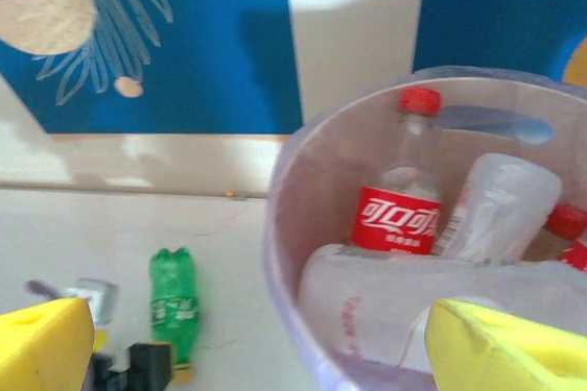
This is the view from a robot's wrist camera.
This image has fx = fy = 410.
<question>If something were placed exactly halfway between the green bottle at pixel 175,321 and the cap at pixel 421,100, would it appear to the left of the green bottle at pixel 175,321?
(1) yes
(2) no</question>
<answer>2</answer>
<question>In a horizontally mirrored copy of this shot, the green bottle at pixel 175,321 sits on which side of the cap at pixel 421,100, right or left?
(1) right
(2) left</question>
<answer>1</answer>
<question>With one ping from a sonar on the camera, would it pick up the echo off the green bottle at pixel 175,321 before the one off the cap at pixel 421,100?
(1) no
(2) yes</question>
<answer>1</answer>
